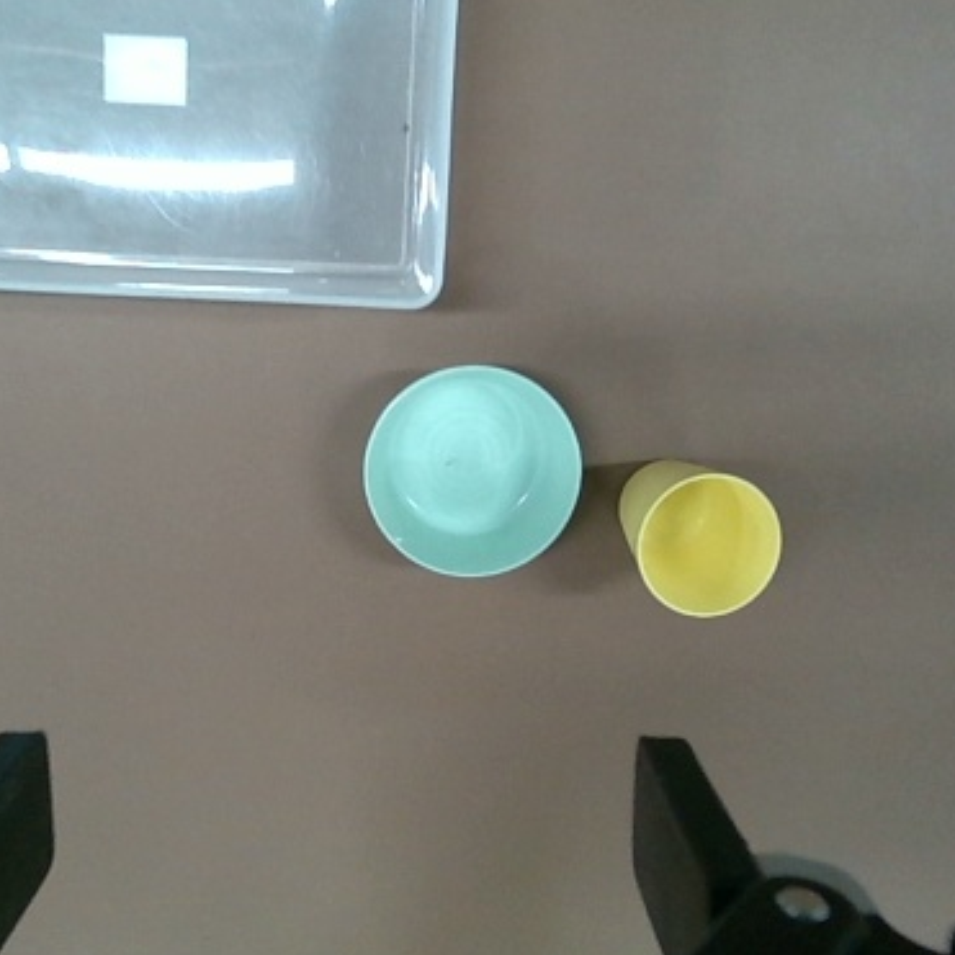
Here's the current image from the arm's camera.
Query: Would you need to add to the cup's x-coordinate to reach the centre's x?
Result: No.
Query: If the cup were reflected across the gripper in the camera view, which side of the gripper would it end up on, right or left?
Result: Left.
